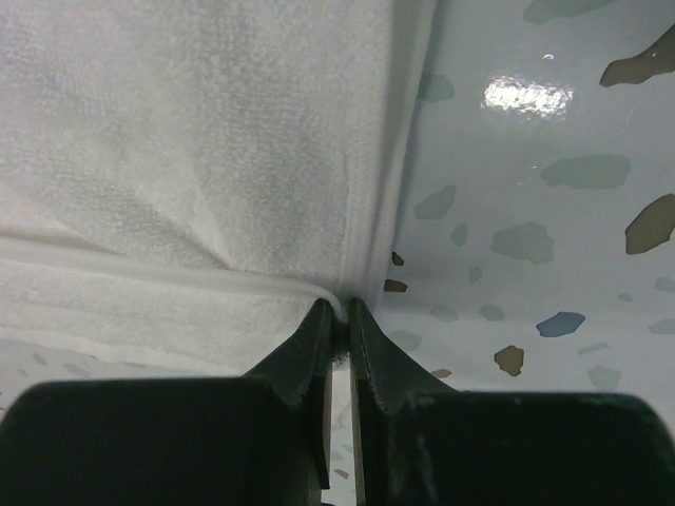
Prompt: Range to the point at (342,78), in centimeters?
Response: 10.4

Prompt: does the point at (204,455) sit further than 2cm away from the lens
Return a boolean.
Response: True

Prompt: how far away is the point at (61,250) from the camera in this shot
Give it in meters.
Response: 0.163

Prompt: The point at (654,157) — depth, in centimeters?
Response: 10.2

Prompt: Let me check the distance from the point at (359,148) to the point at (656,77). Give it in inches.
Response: 2.8

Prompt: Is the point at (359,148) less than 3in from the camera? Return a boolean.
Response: False

